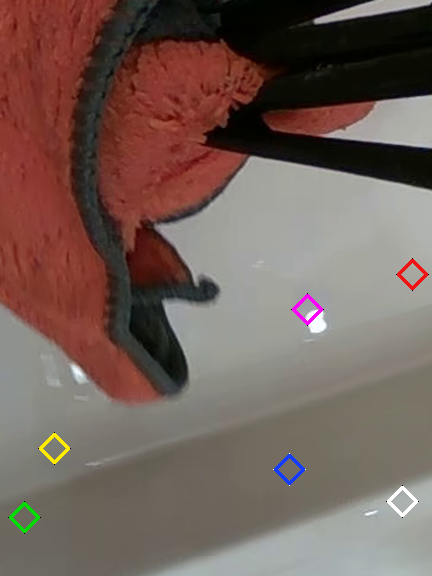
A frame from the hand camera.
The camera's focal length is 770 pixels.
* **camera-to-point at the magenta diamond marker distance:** 29.4 centimetres
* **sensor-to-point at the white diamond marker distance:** 26.3 centimetres
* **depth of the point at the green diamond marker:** 28.7 centimetres
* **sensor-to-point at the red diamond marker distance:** 30.0 centimetres
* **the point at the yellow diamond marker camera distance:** 29.0 centimetres
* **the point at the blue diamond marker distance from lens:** 28.1 centimetres
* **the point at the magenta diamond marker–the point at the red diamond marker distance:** 4.4 centimetres
